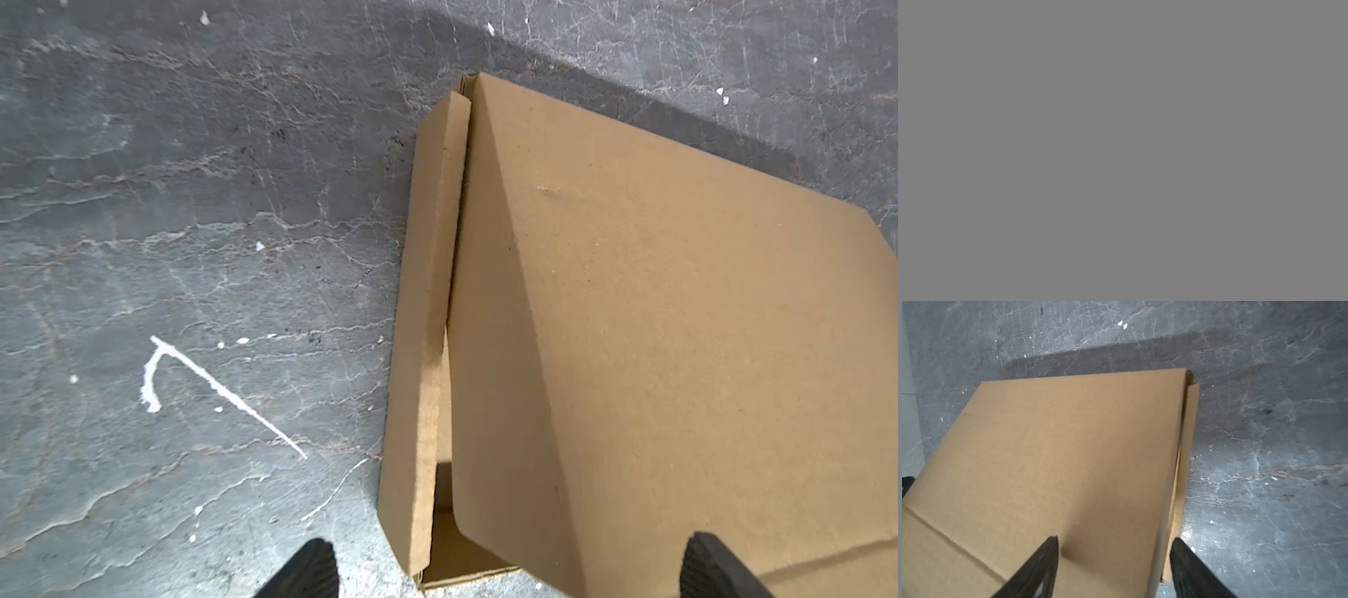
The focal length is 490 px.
left/right shift for the lid at (683,331) ... Right by 5.6 cm.
wrist cam up-down from the gripper's centerline to the lid at (683,331) ... Up by 0.8 cm.
remaining TCP advance to the lid at (683,331) ... 7.1 cm.
